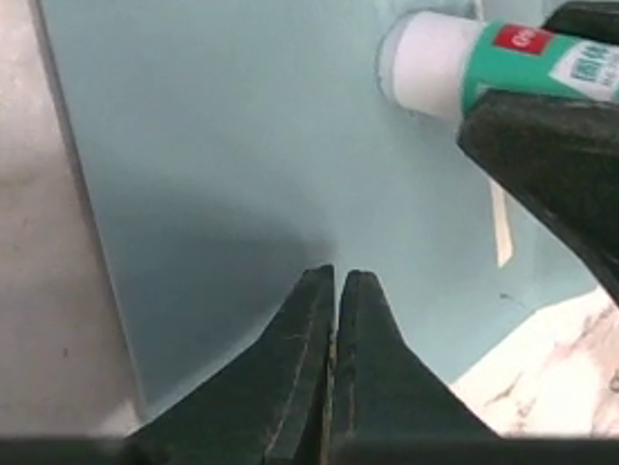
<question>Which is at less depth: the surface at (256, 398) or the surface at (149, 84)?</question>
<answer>The surface at (256, 398)</answer>
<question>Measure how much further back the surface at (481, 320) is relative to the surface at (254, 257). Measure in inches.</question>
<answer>About 2.4 in</answer>
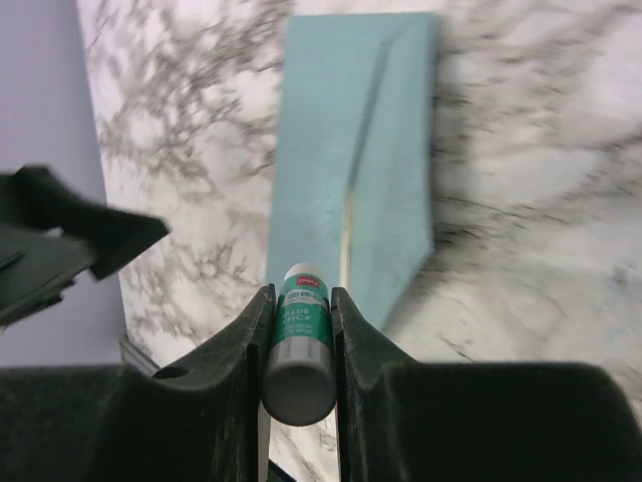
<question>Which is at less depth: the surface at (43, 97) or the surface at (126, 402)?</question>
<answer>The surface at (126, 402)</answer>
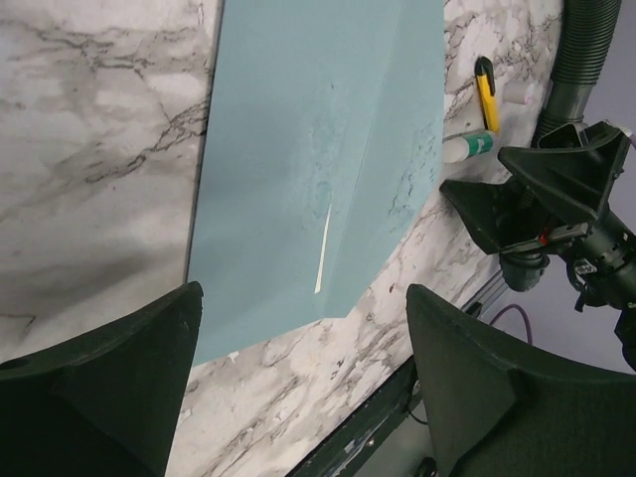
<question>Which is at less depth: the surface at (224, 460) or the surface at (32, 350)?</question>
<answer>The surface at (32, 350)</answer>
